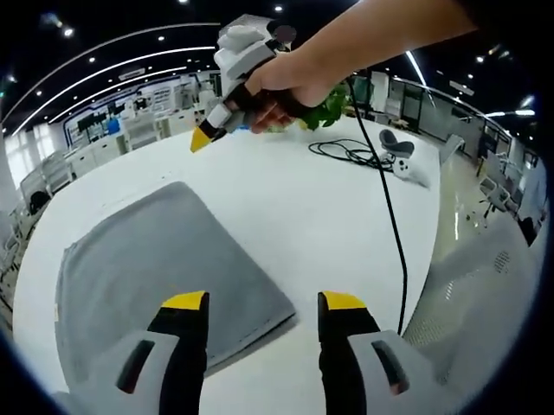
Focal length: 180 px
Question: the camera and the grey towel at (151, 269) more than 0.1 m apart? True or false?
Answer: true

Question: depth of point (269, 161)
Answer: 0.504 m, roughly.

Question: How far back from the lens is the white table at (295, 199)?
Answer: That's 0.350 m.

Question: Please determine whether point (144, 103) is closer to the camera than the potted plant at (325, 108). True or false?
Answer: false

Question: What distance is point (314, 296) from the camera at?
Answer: The depth is 0.193 m.

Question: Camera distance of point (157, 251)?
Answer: Approximately 0.244 m.

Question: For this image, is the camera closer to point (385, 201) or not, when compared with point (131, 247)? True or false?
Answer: false

